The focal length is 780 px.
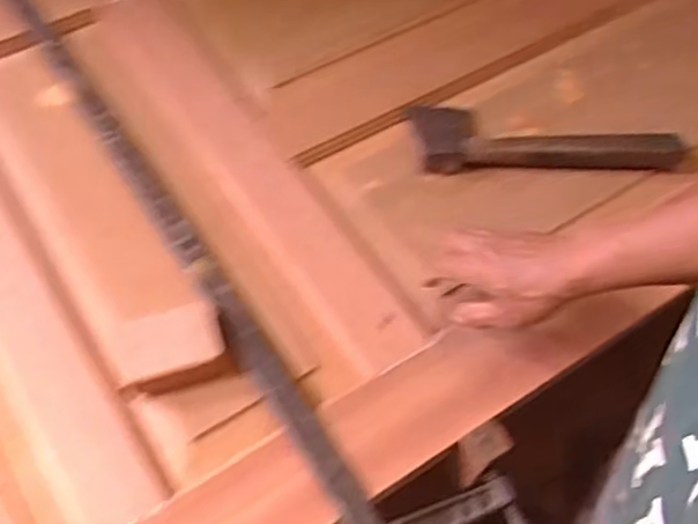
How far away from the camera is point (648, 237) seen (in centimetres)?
61.1

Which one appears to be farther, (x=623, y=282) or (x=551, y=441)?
(x=551, y=441)

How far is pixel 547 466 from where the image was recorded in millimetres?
1410

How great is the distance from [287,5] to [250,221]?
1.137ft

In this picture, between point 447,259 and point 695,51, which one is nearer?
point 447,259

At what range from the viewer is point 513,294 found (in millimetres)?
676

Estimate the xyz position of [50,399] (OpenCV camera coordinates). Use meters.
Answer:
(-0.279, 0.129, 0.738)

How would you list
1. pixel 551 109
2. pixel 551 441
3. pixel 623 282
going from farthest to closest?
pixel 551 441 → pixel 551 109 → pixel 623 282

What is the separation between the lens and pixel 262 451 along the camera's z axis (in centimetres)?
71.3

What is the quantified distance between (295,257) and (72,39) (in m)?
0.421

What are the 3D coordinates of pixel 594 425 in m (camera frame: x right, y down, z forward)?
(0.454, 0.301, 1.413)

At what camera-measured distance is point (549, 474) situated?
1409 mm

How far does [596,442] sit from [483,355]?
766 millimetres

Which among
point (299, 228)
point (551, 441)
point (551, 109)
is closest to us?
point (299, 228)

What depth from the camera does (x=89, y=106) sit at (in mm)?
911

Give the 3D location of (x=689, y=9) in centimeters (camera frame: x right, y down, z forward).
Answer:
(46.7, -34.6, 105.7)

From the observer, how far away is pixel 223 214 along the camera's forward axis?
0.844 metres

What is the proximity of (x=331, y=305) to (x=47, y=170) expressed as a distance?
1.155 ft

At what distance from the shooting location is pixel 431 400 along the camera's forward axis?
73.5 centimetres

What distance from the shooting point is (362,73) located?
3.185ft

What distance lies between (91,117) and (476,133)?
438mm

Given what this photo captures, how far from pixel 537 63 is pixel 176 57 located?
454mm

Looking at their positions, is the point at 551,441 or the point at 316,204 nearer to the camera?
the point at 316,204
